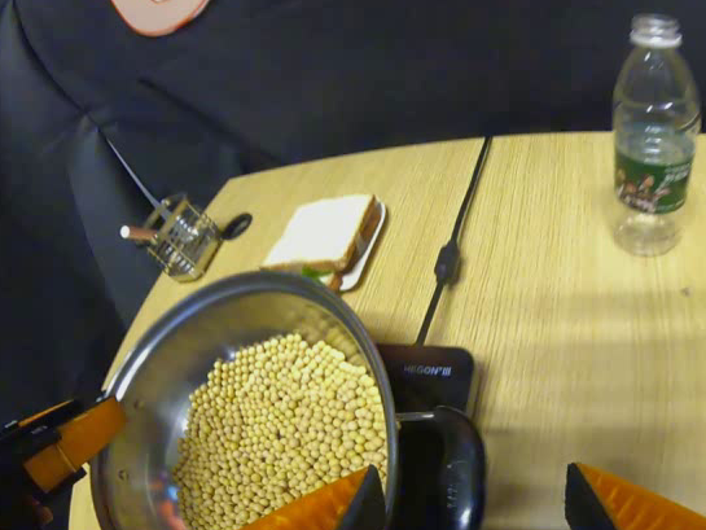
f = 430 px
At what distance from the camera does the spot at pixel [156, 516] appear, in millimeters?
248
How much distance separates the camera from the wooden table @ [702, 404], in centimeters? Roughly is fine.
19
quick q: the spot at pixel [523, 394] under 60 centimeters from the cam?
Yes.
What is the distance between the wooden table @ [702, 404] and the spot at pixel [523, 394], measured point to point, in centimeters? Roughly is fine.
13
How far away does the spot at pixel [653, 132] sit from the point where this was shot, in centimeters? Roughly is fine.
20
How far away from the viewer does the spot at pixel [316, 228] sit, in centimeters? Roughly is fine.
46
